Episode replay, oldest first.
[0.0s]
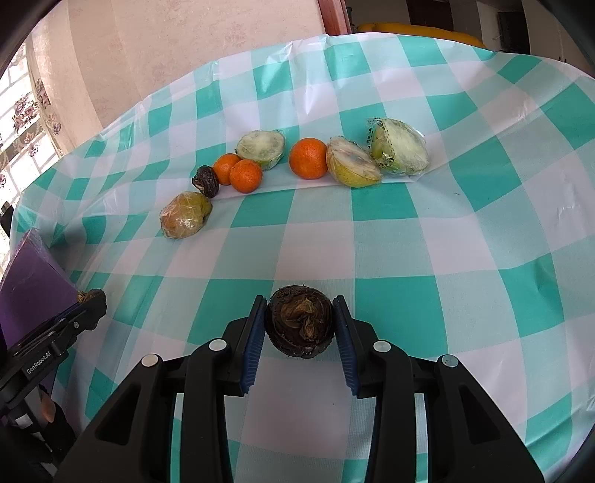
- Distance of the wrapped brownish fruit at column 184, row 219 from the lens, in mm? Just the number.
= 213
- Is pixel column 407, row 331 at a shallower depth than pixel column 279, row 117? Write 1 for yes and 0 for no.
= 1
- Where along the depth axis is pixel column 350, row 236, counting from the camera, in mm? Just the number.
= 178
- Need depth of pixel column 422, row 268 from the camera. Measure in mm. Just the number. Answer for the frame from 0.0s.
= 144
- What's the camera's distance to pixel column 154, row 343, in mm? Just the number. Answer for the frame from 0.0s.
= 145
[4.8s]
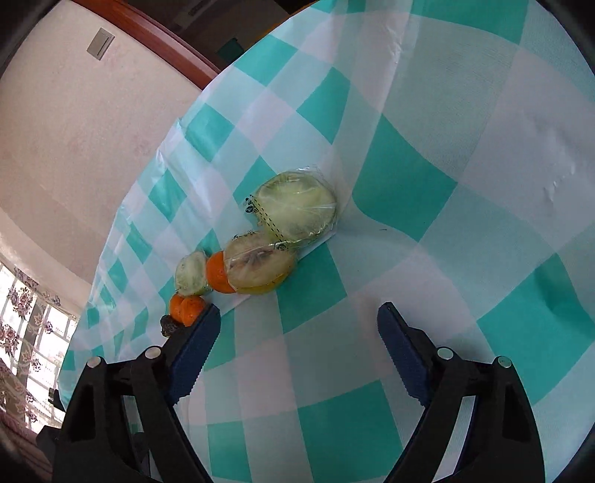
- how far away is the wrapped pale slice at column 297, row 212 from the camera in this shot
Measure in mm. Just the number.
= 162
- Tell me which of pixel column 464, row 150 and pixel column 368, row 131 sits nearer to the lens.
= pixel column 464, row 150
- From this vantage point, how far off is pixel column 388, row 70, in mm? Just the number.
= 80
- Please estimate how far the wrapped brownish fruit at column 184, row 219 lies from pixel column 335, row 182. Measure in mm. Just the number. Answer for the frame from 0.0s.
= 162
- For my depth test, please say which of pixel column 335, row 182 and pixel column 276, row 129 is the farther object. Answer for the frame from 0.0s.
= pixel column 276, row 129
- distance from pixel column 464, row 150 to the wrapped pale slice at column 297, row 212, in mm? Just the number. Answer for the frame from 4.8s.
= 119
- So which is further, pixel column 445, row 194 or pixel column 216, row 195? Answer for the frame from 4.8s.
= pixel column 216, row 195
